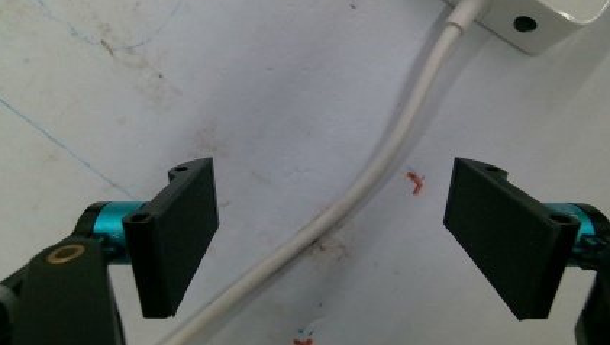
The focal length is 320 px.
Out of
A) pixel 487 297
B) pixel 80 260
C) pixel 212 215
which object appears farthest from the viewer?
pixel 487 297

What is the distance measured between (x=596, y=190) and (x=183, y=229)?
0.185 meters

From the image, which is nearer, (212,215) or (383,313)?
(212,215)

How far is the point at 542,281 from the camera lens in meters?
0.069

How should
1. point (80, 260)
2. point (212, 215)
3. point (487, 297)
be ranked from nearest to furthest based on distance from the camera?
point (80, 260)
point (212, 215)
point (487, 297)

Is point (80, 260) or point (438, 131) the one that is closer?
point (80, 260)

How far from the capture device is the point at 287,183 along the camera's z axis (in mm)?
158

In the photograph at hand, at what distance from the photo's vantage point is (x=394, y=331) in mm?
154

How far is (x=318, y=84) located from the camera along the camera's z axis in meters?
0.158

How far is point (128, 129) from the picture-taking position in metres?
0.164

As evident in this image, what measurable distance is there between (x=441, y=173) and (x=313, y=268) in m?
0.079

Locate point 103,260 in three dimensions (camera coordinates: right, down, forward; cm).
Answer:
(-4.0, 1.8, 6.2)

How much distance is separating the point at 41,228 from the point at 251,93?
132mm

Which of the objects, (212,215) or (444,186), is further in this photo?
(444,186)

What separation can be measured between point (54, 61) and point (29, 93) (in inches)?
0.85

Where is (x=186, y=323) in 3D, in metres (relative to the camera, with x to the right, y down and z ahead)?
(-0.060, 0.077, 0.159)

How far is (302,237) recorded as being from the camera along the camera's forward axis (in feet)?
0.508

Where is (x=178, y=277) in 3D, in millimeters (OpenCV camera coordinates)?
(-32, 26, 79)

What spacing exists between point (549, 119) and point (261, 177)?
5.68 inches

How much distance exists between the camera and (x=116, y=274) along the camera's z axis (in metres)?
0.162

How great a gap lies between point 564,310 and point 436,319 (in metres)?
0.060

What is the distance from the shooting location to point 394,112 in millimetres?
156

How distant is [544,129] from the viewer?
0.152 metres
